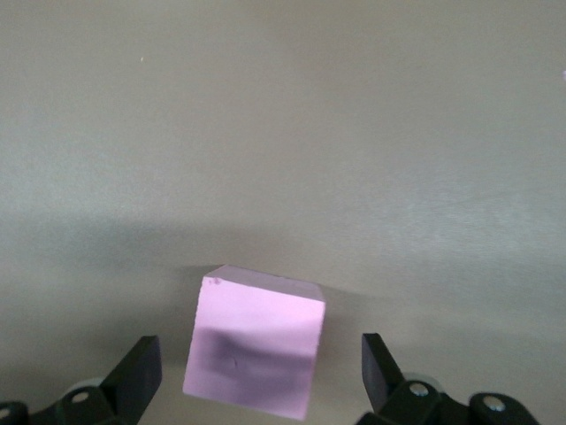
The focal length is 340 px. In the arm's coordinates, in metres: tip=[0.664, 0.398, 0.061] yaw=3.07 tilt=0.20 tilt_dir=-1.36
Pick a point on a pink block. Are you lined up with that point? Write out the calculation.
Pink block: at (258, 323)
Going straight down, the gripper lands at: (264, 334)
Error right in the image ≈ -0.003 m
Error up in the image ≈ 0.006 m
Image right, in the arm's axes = (cos(yaw), sin(yaw)) = (cos(3.07), sin(3.07)) = (-0.997, 0.072)
Image up, in the arm's axes = (-sin(yaw), cos(yaw)) = (-0.072, -0.997)
Move = error right * image right + error up * image up = -0.003 * (-0.997, 0.072) + 0.006 * (-0.072, -0.997) = (0.003, -0.006) m
New position = tip + move = (0.664, 0.398) + (0.003, -0.006) = (0.667, 0.392) m
Length of the move = sqrt(0.003^2 + (-0.006)^2) = 0.007 m
Lined up (within 0.02 m)? 0.007 < 0.02, so yes
